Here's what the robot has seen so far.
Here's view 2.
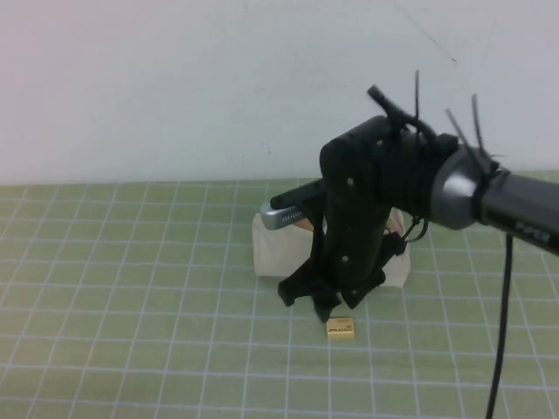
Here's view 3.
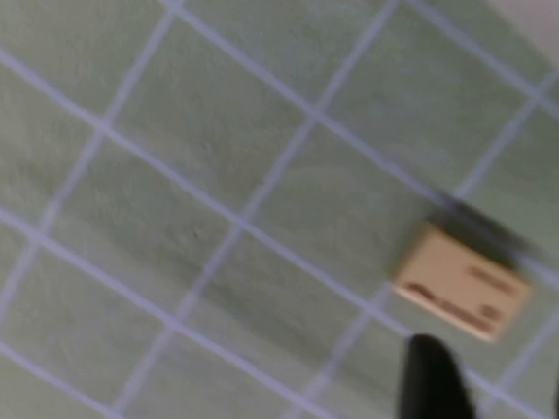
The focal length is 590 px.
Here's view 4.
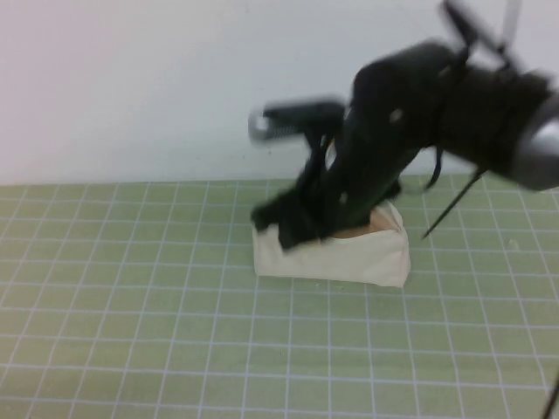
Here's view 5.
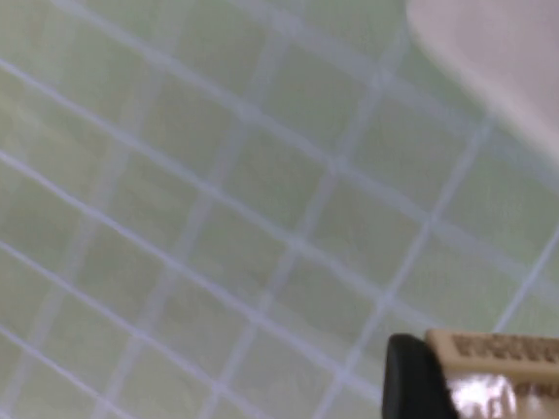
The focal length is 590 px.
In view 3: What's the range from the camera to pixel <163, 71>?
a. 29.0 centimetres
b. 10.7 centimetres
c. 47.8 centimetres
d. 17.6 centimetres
d
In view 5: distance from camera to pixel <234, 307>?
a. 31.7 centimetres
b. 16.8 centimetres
a
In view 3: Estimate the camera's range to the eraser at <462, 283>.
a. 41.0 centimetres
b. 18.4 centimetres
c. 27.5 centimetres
b
